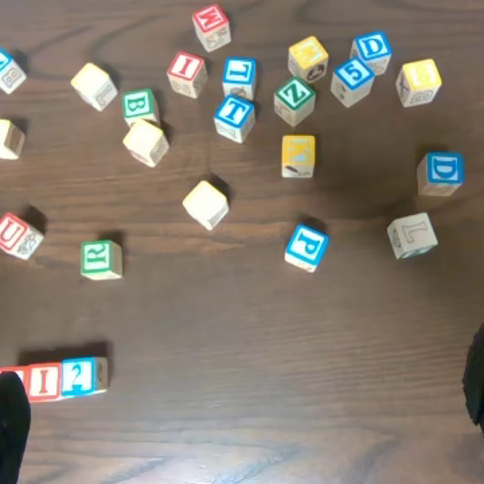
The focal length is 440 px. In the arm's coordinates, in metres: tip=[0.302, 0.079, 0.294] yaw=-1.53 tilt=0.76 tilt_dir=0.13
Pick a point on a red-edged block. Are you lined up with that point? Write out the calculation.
Red-edged block: at (43, 374)
Where the gripper would land if lowered straight down: (269, 389)
Error right in the picture ≈ -0.193 m
Error up in the picture ≈ 0.011 m
Picture right, in the arm's axes = (cos(yaw), sin(yaw)) = (cos(-1.53), sin(-1.53)) = (0.041, -0.999)
Picture up, in the arm's axes = (-sin(yaw), cos(yaw)) = (0.999, 0.041)
Move = error right * picture right + error up * picture up = -0.193 * (0.041, -0.999) + 0.011 * (0.999, 0.041) = (0.003, 0.193) m
Goal = tip + move = (0.302, 0.079) + (0.003, 0.193) = (0.305, 0.272) m
Distance to move = sqrt(0.003^2 + 0.193^2) = 0.193 m
Lined up (within 0.02 m)? 0.193 >= 0.02, so no
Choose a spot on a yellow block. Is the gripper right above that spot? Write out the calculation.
Yellow block: at (309, 53)
Where the gripper would land if lowered straight down: (269, 389)
Error right in the picture ≈ 0.046 m
Error up in the picture ≈ 0.320 m
Picture right, in the arm's axes = (cos(yaw), sin(yaw)) = (cos(-1.53), sin(-1.53)) = (0.041, -0.999)
Picture up, in the arm's axes = (-sin(yaw), cos(yaw)) = (0.999, 0.041)
Move = error right * picture right + error up * picture up = 0.046 * (0.041, -0.999) + 0.320 * (0.999, 0.041) = (0.322, -0.033) m
Goal = tip + move = (0.302, 0.079) + (0.322, -0.033) = (0.624, 0.046) m
Distance to move = sqrt(0.322^2 + (-0.033)^2) = 0.324 m
Lined up (within 0.02 m)? 0.324 >= 0.02, so no
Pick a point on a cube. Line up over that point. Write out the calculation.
Cube: at (410, 229)
Where the gripper would land if lowered straight down: (269, 389)
Error right in the picture ≈ 0.126 m
Error up in the picture ≈ 0.133 m
Picture right, in the arm's axes = (cos(yaw), sin(yaw)) = (cos(-1.53), sin(-1.53)) = (0.041, -0.999)
Picture up, in the arm's axes = (-sin(yaw), cos(yaw)) = (0.999, 0.041)
Move = error right * picture right + error up * picture up = 0.126 * (0.041, -0.999) + 0.133 * (0.999, 0.041) = (0.138, -0.120) m
Goal = tip + move = (0.302, 0.079) + (0.138, -0.120) = (0.440, -0.041) m
Distance to move = sqrt(0.138^2 + (-0.120)^2) = 0.183 m
Lined up before the move (within 0.02 m)? 0.183 >= 0.02, so no
